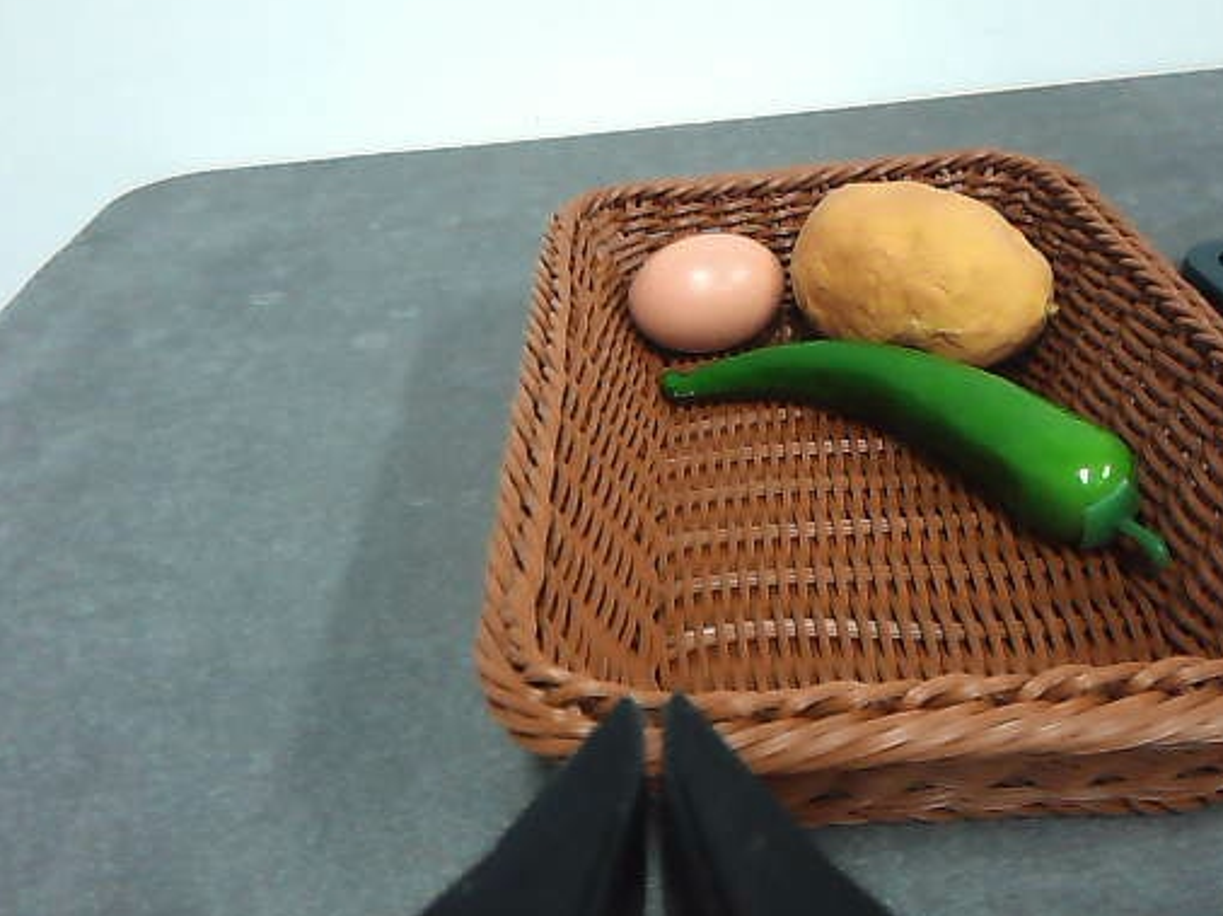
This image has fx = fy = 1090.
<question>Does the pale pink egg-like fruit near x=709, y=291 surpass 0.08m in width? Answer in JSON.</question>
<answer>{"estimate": false}</answer>
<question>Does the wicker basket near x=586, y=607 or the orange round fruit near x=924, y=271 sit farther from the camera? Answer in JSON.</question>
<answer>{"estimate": "orange round fruit"}</answer>
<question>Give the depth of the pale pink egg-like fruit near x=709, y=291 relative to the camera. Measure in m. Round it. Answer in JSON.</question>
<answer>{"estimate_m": 0.40}</answer>
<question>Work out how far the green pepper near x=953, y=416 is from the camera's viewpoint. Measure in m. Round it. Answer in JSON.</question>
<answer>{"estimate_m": 0.32}</answer>
